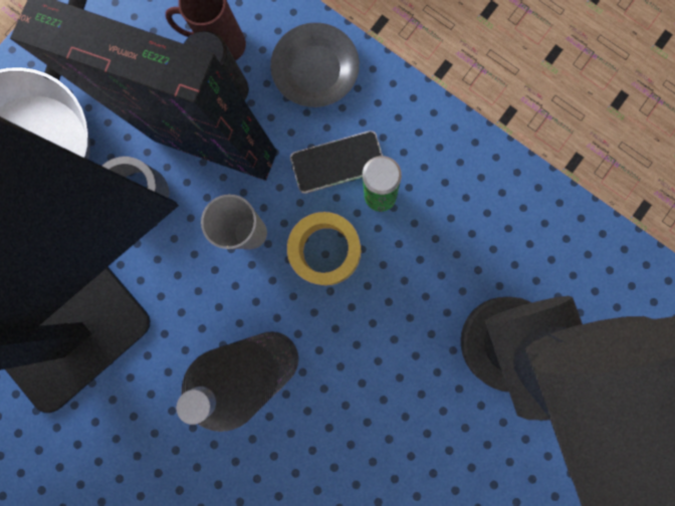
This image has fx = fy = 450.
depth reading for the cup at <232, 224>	72.8 centimeters
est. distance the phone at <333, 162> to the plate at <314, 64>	17.3 centimeters
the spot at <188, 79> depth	45.8 centimeters
